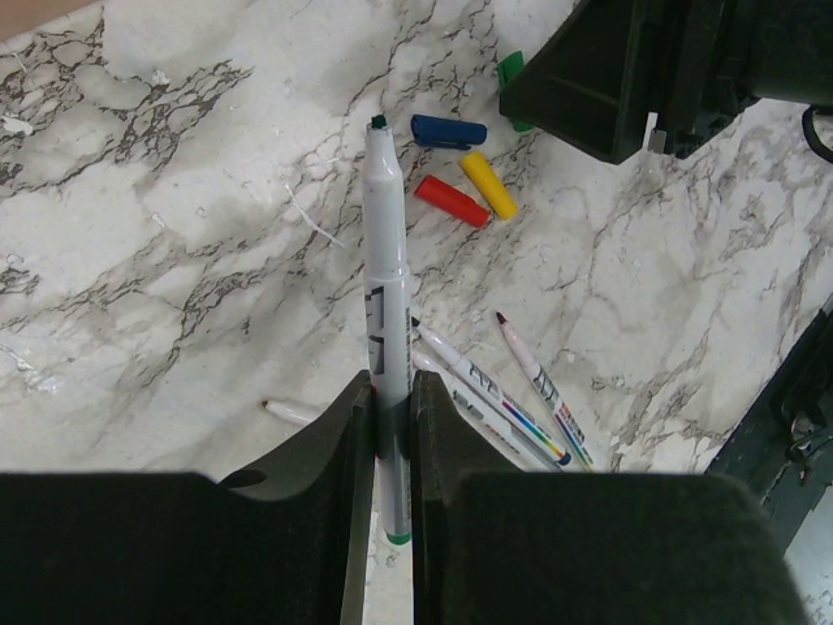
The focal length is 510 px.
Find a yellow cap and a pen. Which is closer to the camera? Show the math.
Yellow cap: at (473, 163), depth ~ 26.9 cm
Pen: at (385, 270), depth ~ 10.3 cm
Compare the depths: 10.3 < 26.9
Closer: pen
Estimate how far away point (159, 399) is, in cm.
21.3
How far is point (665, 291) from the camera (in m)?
0.350
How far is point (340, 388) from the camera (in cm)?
24.8
